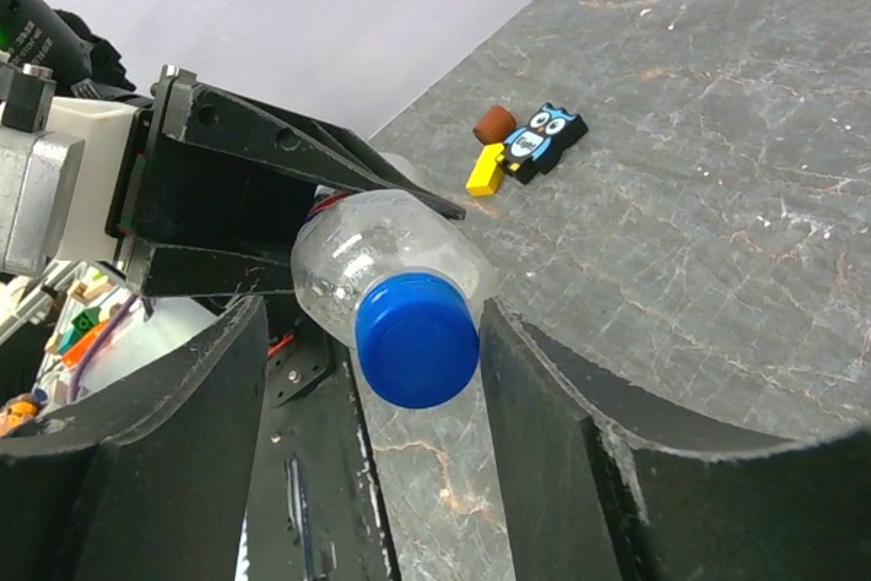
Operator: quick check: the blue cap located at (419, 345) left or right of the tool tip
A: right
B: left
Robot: A
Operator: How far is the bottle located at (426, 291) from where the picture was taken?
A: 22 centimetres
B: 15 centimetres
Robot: B
